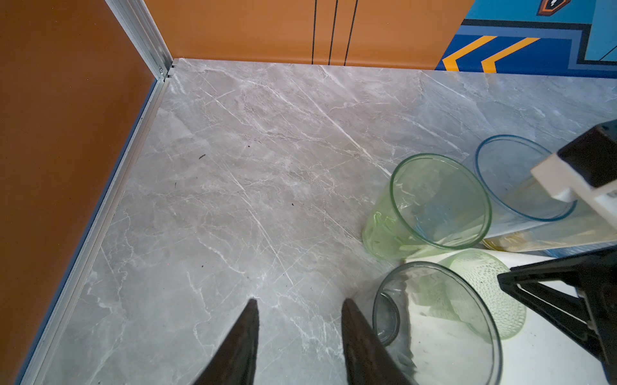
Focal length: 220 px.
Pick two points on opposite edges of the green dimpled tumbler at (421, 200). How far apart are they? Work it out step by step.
Actual span ≈ 8.2 cm
Opposite edges: (412, 156), (433, 254)
Span in the image = √((433 - 412)² + (254 - 156)²) = 100 px
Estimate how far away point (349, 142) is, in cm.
37.8
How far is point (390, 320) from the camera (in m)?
0.263
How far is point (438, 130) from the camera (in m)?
0.390
